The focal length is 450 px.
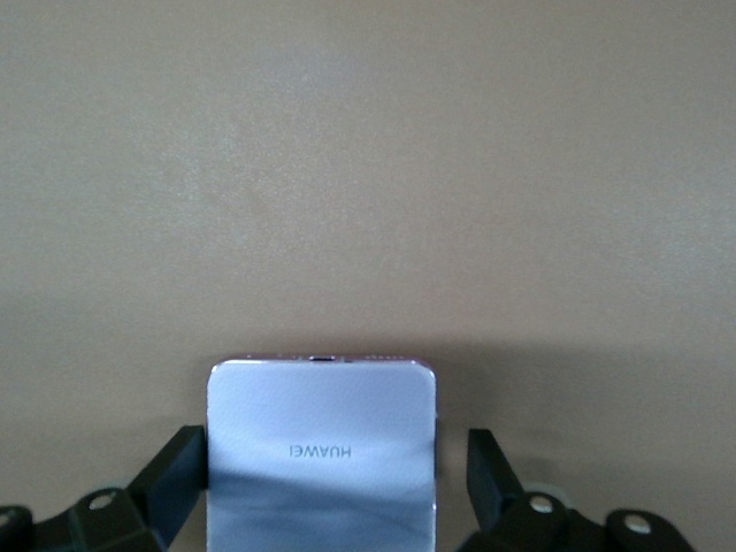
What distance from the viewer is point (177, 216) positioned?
0.157 meters

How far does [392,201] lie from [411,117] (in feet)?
0.102

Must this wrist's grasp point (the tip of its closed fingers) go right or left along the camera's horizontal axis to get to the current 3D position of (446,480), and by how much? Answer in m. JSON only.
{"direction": "right", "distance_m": 0.038}

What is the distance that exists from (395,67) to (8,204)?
0.145m

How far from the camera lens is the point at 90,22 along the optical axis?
0.157 meters

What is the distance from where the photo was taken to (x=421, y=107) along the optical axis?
0.160 m

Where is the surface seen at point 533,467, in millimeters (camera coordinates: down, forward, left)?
(68, 159, -58)

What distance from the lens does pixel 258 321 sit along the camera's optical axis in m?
0.157

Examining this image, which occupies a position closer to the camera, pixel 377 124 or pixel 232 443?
pixel 232 443

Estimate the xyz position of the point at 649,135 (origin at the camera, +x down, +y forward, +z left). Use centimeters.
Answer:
(-5.2, 16.2, -10.2)

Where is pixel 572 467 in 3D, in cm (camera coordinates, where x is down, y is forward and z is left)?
(6.8, 15.9, -7.3)

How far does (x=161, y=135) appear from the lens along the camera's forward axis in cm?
15.7

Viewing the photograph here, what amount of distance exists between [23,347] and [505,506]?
16.5 cm

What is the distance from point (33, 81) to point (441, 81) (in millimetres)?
145

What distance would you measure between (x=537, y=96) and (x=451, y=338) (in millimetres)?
94

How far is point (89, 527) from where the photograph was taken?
0.097 m

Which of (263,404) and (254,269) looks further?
(254,269)

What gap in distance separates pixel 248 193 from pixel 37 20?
0.317 feet

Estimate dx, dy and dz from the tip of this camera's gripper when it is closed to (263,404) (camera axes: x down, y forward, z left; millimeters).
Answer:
(-21, -27, 22)

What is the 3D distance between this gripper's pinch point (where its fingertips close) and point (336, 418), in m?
0.032

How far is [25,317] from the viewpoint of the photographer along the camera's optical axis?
0.508 ft

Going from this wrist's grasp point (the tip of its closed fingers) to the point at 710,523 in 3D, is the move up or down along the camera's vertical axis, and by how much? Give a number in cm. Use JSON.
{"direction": "down", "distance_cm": 2.9}

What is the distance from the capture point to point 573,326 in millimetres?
160

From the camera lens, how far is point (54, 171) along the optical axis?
15.6cm
